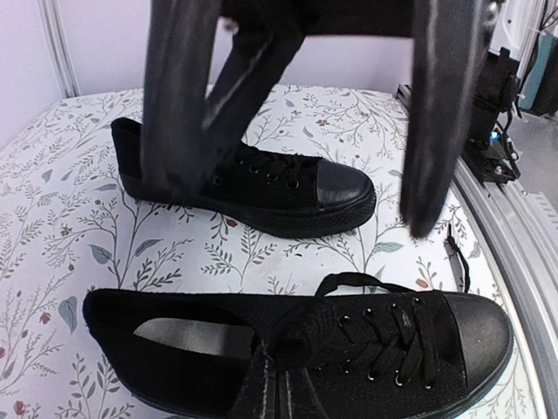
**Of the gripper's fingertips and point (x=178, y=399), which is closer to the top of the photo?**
The gripper's fingertips are closer to the top edge than point (x=178, y=399).

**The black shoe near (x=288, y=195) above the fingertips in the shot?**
Yes.

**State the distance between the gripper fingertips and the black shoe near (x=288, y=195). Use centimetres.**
The fingertips are 15 cm from the black shoe near (x=288, y=195).

